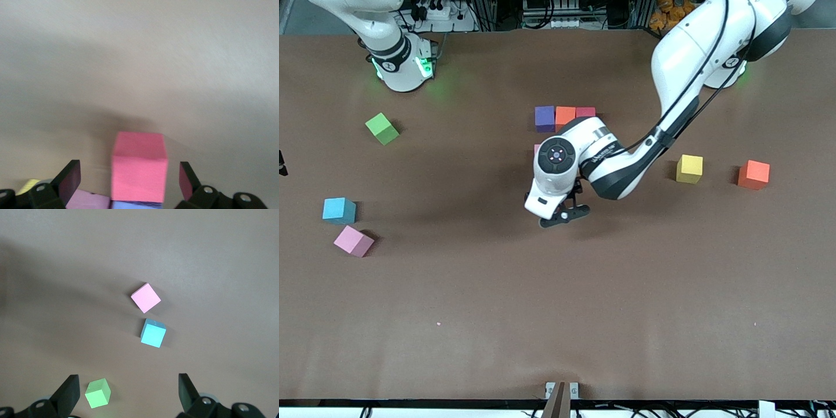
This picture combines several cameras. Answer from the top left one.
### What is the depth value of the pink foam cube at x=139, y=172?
16.7cm

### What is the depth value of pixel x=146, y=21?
19.2cm

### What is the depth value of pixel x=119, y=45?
20.0cm

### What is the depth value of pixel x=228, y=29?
19.4cm

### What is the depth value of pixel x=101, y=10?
18.9cm

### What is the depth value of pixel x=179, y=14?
19.0cm

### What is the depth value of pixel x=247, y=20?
19.1cm

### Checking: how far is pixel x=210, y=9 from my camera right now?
18.8cm

